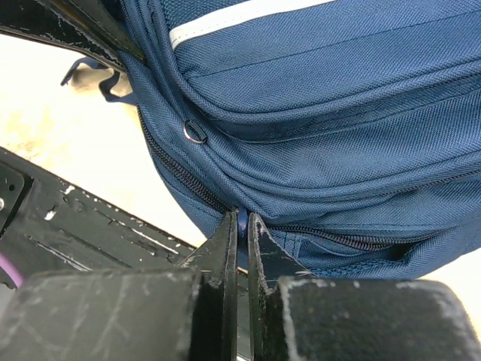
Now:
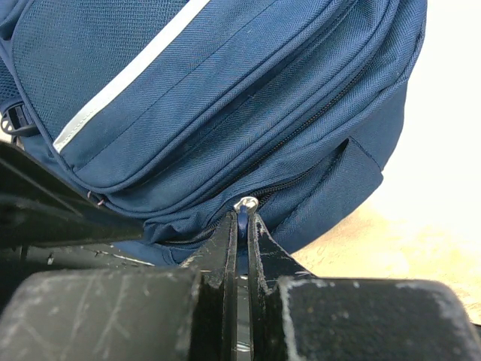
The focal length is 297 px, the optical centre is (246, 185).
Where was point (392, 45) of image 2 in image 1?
out of view
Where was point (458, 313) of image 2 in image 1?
on the gripper
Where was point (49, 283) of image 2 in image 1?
on the gripper
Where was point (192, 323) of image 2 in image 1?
on the gripper
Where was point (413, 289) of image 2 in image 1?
on the gripper
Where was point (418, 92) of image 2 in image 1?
out of view
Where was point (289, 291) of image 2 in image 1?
on the gripper
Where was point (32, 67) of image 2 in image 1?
out of view
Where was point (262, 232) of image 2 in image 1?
on the gripper
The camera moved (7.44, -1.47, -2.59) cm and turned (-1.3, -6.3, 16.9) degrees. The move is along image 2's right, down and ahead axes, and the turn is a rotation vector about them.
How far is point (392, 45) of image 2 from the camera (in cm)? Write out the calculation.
In image 1: out of view, so can't triangulate
Depth: about 16.2 cm
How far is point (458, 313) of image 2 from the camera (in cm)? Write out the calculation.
In image 1: it moves with the camera, so can't triangulate
Depth: about 3.1 cm
